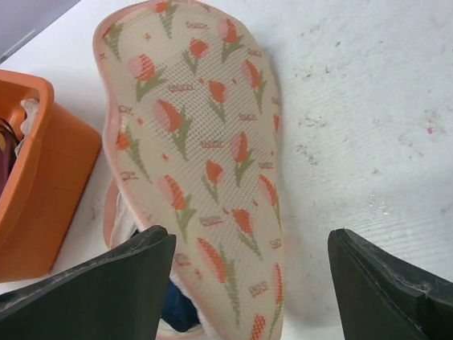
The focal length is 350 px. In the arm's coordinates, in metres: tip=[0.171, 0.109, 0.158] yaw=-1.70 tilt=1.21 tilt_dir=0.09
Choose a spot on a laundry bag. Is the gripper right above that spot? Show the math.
Laundry bag: at (193, 120)
Where the gripper would land: (349, 262)
Offset right in the picture ≈ -0.086 m
Offset up in the picture ≈ 0.106 m
Picture right, in the arm's axes = (cos(yaw), sin(yaw)) = (cos(-1.70), sin(-1.70)) = (-0.129, -0.992)
Picture up, in the arm's axes = (-sin(yaw), cos(yaw)) = (0.992, -0.129)
Move = offset right × picture right + offset up × picture up = -0.086 × (-0.129, -0.992) + 0.106 × (0.992, -0.129) = (0.116, 0.072) m
Goal = tip + move = (0.171, 0.109) + (0.116, 0.072) = (0.287, 0.181) m
Length of the move = √(0.116² + 0.072²) = 0.137 m
Lined up (within 0.02 m)? 0.137 ≥ 0.02, so no
